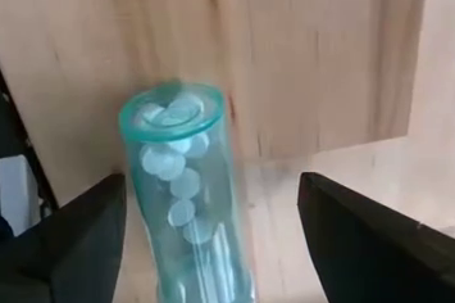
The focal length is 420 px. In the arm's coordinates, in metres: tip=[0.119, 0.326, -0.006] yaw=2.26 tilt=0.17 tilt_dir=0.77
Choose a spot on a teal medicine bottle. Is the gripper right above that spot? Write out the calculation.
Teal medicine bottle: at (189, 213)
Going straight down, the gripper lands at: (220, 188)
Error right in the picture ≈ -0.008 m
Error up in the picture ≈ 0.004 m
Picture right, in the arm's axes = (cos(yaw), sin(yaw)) = (cos(2.26), sin(2.26)) = (-0.636, 0.772)
Picture up, in the arm's axes = (-sin(yaw), cos(yaw)) = (-0.772, -0.636)
Move = error right · picture right + error up · picture up = -0.008 · (-0.636, 0.772) + 0.004 · (-0.772, -0.636) = (0.002, -0.009) m
New position = tip + move = (0.119, 0.326) + (0.002, -0.009) = (0.121, 0.317) m
Length of the move = √(0.002² + (-0.009)²) = 0.009 m
Lined up (within 0.02 m)? 0.009 < 0.02, so yes
